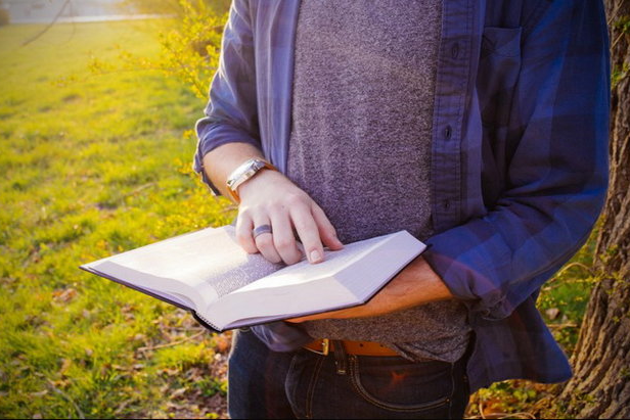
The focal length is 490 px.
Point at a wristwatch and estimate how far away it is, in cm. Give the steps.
Location: (245, 174)
Endpoints: (228, 188), (263, 159)
Size in pixels = √((263 - 228)² + (188 - 159)²) = 45 px
True size ≈ 5.2 cm
Depth = focal length × true size / size in pixels = 490 × 5.2 / 45 = 56.6 cm
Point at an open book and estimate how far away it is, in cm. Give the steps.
Location: (255, 278)
Endpoints: (83, 269), (423, 247)
Size in pixels = √((423 - 83)² + (269 - 247)²) = 341 px
True size ≈ 29.8 cm
Depth = focal length × true size / size in pixels = 490 × 29.8 / 341 = 42.8 cm
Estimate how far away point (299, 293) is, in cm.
38.3
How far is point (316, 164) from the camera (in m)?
0.569
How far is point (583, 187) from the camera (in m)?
0.460
